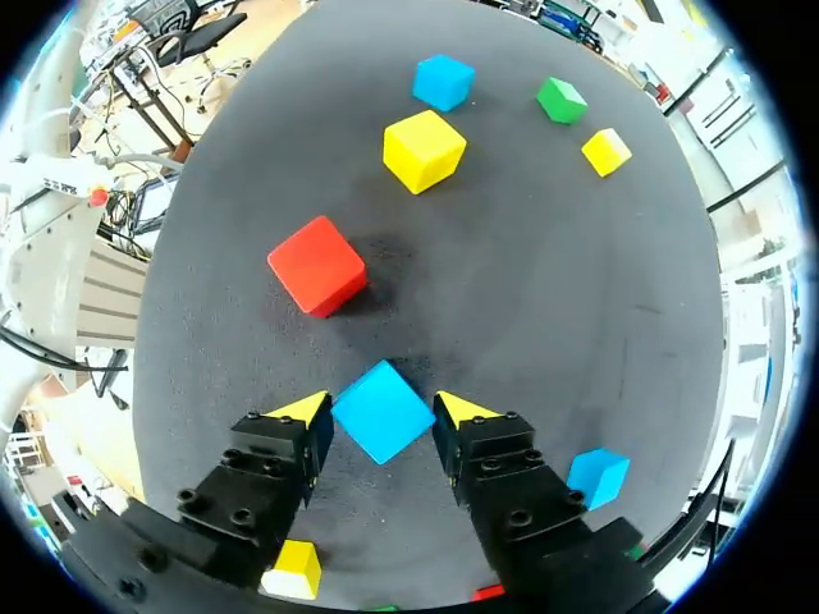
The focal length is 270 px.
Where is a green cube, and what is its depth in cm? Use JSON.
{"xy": [564, 105], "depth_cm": 14.3}
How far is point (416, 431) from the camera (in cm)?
9.4
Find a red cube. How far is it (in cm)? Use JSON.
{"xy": [316, 265], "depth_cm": 10.0}
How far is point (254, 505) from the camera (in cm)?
4.4
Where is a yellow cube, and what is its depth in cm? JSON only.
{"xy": [425, 147], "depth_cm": 11.3}
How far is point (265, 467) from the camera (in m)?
0.060
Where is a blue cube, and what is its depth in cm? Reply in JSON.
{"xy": [379, 409], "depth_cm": 9.4}
